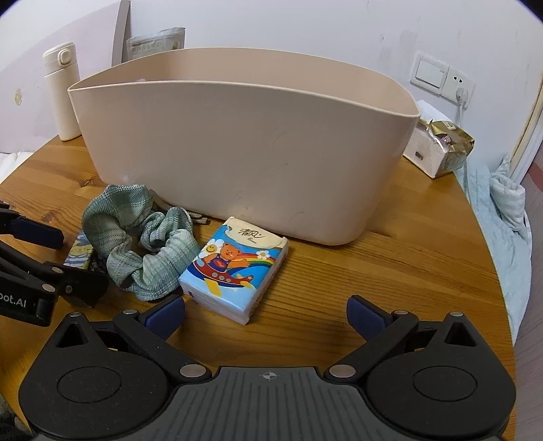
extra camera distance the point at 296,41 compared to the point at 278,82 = 188 millimetres.
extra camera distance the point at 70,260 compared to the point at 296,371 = 87 millimetres.
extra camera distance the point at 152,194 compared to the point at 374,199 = 37 millimetres.
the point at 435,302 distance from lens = 172 millimetres.
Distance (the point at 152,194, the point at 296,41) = 534 millimetres.
